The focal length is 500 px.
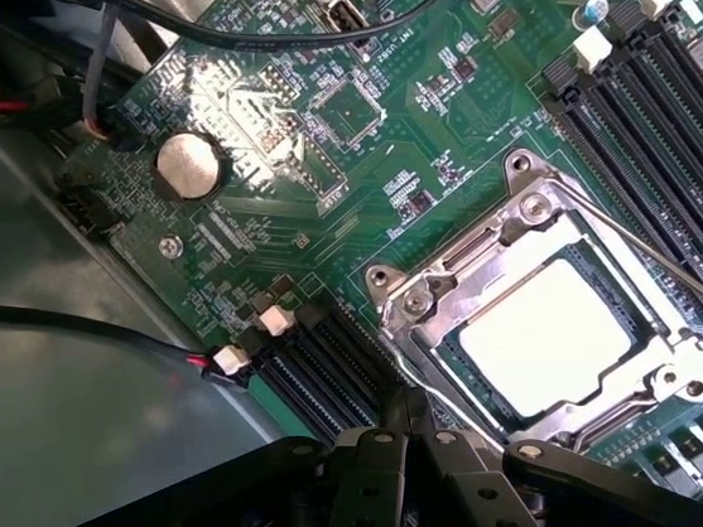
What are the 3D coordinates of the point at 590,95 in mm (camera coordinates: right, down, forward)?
(68, -48, 140)

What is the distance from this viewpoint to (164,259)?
17.0 cm

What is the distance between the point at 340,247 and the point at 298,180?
0.03 metres

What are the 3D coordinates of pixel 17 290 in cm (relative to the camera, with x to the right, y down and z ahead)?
(-11.0, 0.9, 16.4)

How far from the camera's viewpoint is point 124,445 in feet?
0.56

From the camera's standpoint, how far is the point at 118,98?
0.493 ft

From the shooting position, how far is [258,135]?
0.16 m

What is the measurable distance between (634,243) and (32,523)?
0.23 metres

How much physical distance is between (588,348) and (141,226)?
5.92 inches

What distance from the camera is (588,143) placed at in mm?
144

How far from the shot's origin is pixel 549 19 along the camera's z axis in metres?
0.14

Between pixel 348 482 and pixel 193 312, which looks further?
pixel 193 312

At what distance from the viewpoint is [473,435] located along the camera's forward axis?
11.7cm

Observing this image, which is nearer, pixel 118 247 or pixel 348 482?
pixel 348 482

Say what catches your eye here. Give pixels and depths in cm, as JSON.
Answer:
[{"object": "green motherboard", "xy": [338, 214], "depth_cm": 16.0}, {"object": "cpu", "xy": [549, 333], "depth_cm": 15.3}]

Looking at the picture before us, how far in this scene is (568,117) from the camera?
0.465ft

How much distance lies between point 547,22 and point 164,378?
0.16m

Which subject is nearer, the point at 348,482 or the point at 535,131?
the point at 348,482
